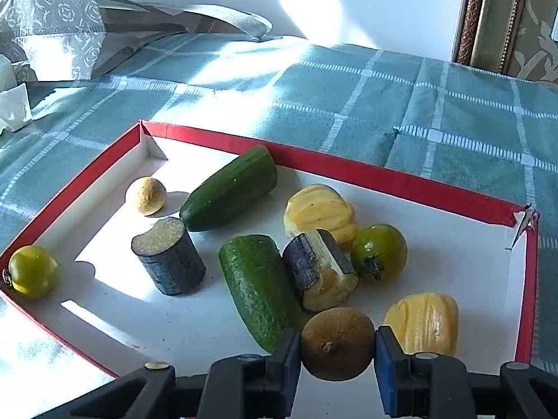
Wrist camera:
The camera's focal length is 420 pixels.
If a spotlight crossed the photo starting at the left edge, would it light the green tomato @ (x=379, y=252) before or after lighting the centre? After.
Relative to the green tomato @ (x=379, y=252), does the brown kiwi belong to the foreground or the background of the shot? The foreground.
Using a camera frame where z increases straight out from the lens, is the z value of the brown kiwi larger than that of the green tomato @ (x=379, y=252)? No.
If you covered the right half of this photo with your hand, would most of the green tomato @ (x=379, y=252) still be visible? No.
